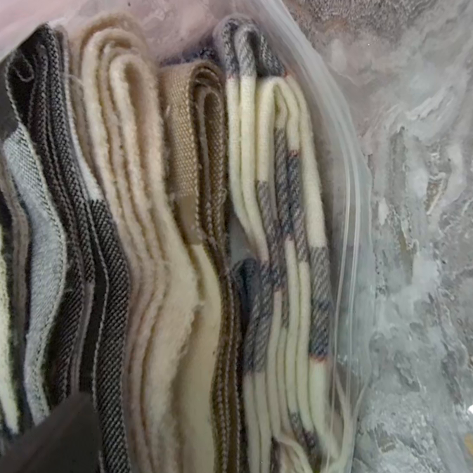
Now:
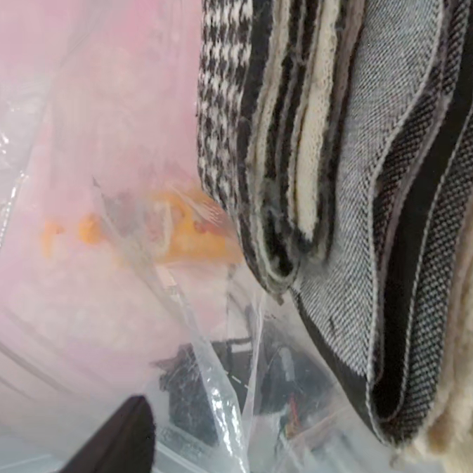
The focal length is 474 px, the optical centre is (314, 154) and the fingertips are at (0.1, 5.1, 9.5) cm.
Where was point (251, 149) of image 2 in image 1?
out of view
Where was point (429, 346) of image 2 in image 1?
out of view
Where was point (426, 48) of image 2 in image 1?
[60, 260]
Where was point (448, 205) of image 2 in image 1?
[108, 361]
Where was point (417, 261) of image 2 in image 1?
[95, 413]
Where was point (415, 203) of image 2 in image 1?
[85, 369]
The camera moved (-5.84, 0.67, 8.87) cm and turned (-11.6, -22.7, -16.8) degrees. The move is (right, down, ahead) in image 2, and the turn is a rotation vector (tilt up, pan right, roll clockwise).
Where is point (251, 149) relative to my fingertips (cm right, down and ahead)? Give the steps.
In image 1: out of view, so can't triangulate
Depth by eye ≈ 19.8 cm
Right of the camera = (x - centre x) · depth / focal length = (251 - 314) · 19.8 / 474 = -2.6 cm
Down from the camera = (y - centre y) · depth / focal length = (149 - 154) · 19.8 / 474 = -0.2 cm
Offset = (right, down, depth) - fingertips = (-2.6, -0.2, 19.8) - (0.1, 5.1, 9.5) = (-2.7, -5.3, 10.3) cm
Would the fingertips close on that exact spot? no
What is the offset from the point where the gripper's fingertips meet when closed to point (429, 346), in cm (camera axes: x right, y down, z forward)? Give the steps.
In image 1: out of view, so can't triangulate
Depth by eye ≈ 15.3 cm
Right of the camera ≈ 3.7 cm
Down from the camera ≈ 5.8 cm
Offset = (right, down, depth) - fingertips = (3.7, 5.8, 15.3) - (0.1, 5.1, 9.5) = (3.6, 0.7, 5.8) cm
Would the fingertips close on that exact spot? no
